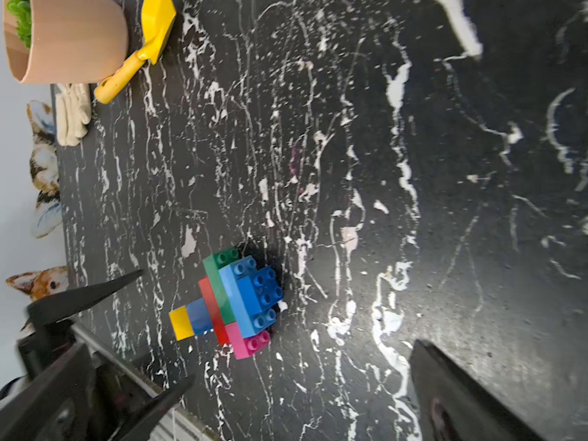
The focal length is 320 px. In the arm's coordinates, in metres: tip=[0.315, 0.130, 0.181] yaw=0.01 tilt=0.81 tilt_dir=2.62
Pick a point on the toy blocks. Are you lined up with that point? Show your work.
Toy blocks: at (230, 304)
Spot straight below the gripper: (424, 239)
Offset right in the image ~ -0.154 m
Offset up in the image ~ -0.079 m
Image right, in the arm's axes = (cos(yaw), sin(yaw)) = (cos(0.01), sin(0.01)) = (1.000, 0.010)
Image up, in the arm's axes = (-sin(yaw), cos(yaw)) = (-0.010, 1.000)
Move = offset right * image right + offset up * image up = -0.154 * (1.000, 0.010) + (-0.079) * (-0.010, 1.000) = (-0.153, -0.081) m
New position = tip + move = (0.315, 0.130) + (-0.153, -0.081) = (0.162, 0.049) m
Length of the move = sqrt((-0.153)**2 + (-0.081)**2) = 0.173 m
Lined up (within 0.02 m)? 0.173 >= 0.02, so no
